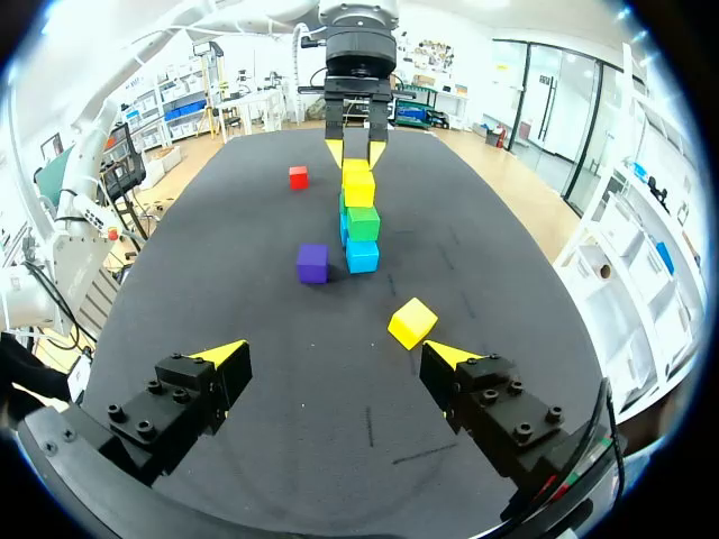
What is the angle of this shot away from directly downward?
41 deg
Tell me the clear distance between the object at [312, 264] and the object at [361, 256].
2.0 centimeters
